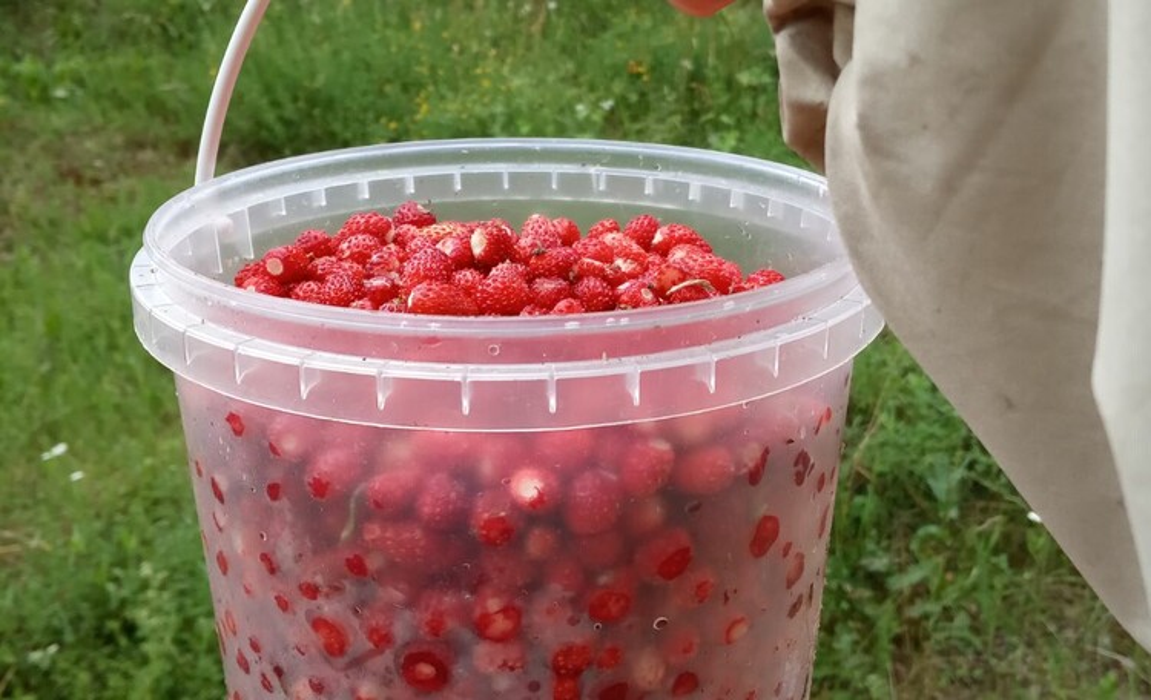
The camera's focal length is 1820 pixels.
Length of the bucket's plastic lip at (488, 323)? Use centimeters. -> roughly 14.4 centimetres
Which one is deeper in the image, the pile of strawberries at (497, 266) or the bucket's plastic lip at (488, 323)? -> the pile of strawberries
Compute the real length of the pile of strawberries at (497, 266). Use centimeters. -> roughly 12.9 centimetres
